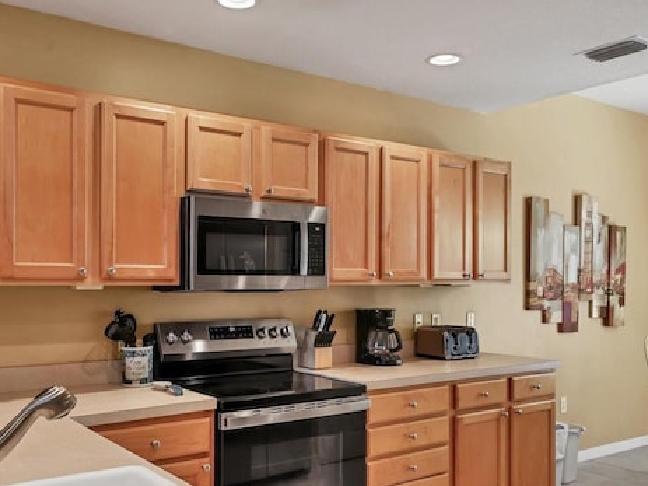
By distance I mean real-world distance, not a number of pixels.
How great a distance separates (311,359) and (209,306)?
2.07ft

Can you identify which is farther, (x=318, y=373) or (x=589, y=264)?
(x=589, y=264)

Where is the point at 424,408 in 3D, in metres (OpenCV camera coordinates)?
(0.52, 0.86, 3.47)

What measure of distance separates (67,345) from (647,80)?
14.6 ft

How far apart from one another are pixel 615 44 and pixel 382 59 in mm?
1109

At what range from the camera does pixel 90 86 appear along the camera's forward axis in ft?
10.1

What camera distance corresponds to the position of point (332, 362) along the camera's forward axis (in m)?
3.81

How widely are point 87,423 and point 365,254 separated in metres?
1.81

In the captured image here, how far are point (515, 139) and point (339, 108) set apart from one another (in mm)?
1632

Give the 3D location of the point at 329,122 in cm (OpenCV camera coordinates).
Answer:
(3, -70, 396)

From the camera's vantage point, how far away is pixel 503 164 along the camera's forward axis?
4.39 meters

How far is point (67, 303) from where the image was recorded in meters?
2.96

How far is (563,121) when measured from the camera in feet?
17.6

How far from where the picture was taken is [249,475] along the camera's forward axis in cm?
277

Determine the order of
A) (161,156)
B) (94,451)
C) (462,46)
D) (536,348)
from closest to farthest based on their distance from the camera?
1. (94,451)
2. (161,156)
3. (462,46)
4. (536,348)

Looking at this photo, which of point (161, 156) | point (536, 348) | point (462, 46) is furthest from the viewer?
point (536, 348)

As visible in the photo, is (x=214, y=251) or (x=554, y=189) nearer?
(x=214, y=251)

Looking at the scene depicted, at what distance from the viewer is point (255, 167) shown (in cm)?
323

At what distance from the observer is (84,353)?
299 centimetres

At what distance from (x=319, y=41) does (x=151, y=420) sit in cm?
195

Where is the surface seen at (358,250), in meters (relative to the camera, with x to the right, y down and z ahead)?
(0.19, 0.04, 3.64)

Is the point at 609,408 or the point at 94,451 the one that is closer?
the point at 94,451

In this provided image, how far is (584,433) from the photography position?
5416 mm
